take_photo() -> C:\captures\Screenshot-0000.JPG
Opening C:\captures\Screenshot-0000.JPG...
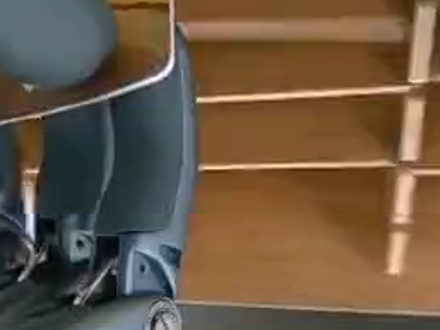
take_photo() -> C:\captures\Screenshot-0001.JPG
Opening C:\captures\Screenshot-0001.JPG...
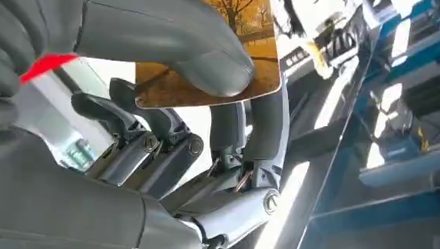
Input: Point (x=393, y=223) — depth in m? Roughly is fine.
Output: About 2.15 m
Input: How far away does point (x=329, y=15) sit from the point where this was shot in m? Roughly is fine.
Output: About 1.96 m
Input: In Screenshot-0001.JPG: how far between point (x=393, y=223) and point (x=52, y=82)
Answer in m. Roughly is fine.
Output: About 3.55 m
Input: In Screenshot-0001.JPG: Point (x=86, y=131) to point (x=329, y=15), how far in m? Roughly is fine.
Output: About 2.98 m
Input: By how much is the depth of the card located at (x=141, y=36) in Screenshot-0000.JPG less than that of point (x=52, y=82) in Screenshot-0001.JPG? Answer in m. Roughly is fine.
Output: 3.60 m
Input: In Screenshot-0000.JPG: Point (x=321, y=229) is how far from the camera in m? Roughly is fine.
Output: About 0.25 m
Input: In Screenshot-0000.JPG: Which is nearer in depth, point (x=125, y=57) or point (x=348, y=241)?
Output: Point (x=125, y=57)
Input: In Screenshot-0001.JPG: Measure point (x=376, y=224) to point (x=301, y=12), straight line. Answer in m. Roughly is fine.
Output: About 1.52 m
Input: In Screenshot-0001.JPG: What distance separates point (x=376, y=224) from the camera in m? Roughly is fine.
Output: About 2.22 m
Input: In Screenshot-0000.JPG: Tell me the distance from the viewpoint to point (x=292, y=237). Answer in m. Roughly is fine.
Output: About 0.25 m
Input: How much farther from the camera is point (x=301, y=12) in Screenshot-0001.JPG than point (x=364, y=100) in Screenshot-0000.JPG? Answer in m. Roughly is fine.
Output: 1.77 m
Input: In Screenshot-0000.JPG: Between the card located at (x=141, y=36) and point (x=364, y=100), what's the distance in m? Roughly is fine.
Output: About 0.09 m
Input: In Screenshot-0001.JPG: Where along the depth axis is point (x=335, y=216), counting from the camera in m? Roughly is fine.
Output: About 2.35 m
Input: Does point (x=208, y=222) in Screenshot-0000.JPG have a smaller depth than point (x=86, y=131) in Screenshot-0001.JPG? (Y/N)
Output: Y
